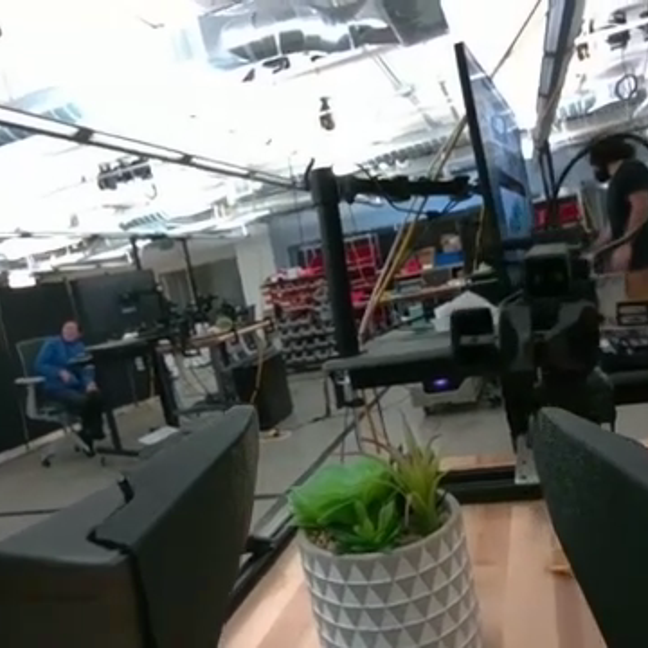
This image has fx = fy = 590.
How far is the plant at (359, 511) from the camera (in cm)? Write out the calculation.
Physical span ≈ 11.8 cm
Endpoints: (312, 539), (437, 465)
Span in the image = √((437 - 312)² + (539 - 465)²) = 145 px
Distance from the camera = focal length × physical span / span in the image = 590 × 11.8 / 145 = 48.0 cm
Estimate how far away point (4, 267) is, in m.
5.29
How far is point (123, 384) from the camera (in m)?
4.70
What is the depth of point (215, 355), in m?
4.81
